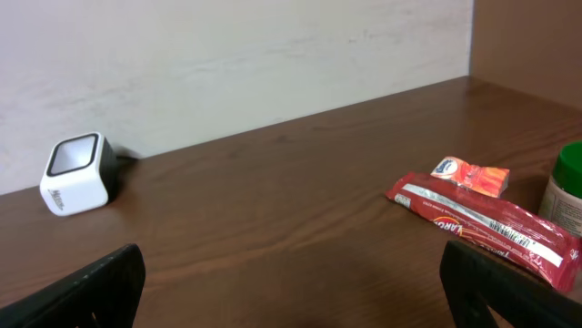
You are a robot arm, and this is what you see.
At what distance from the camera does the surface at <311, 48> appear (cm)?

56.4 centimeters or so.

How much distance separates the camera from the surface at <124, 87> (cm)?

That's 52.5 centimeters.

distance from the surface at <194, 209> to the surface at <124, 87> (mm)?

The distance is about 276 millimeters.

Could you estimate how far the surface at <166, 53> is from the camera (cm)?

About 51.3 centimeters from the camera.

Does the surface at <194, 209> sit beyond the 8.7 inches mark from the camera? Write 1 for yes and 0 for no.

1

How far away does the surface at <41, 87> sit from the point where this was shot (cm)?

50.0 centimeters or so.

